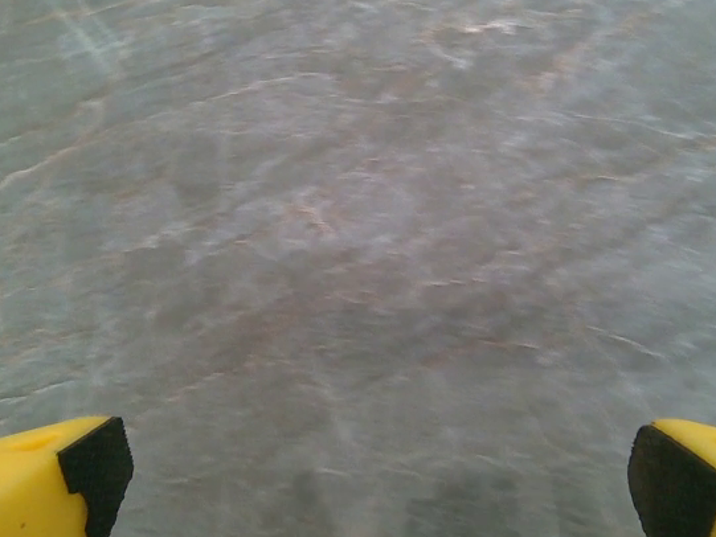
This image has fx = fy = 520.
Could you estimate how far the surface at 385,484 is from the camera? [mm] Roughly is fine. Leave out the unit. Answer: 141
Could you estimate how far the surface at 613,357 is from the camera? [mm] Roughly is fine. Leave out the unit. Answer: 143
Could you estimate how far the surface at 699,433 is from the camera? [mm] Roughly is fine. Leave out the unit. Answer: 82
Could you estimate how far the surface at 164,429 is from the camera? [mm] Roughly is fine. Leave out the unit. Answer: 158
